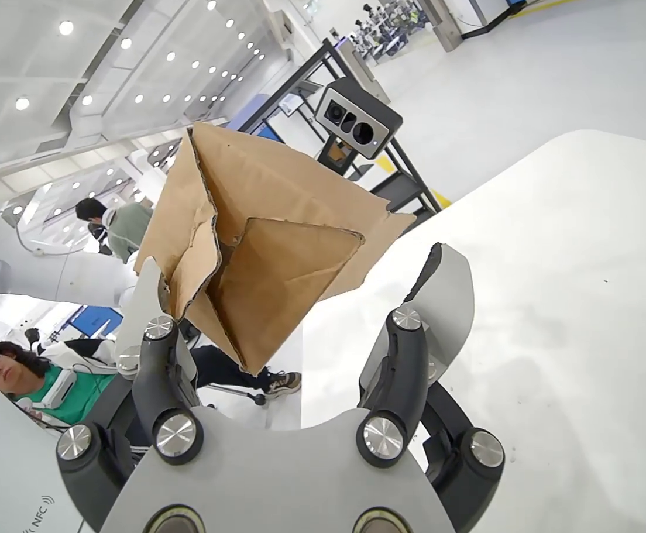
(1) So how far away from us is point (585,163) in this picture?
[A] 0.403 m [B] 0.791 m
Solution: A
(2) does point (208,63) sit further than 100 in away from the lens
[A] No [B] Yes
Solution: B
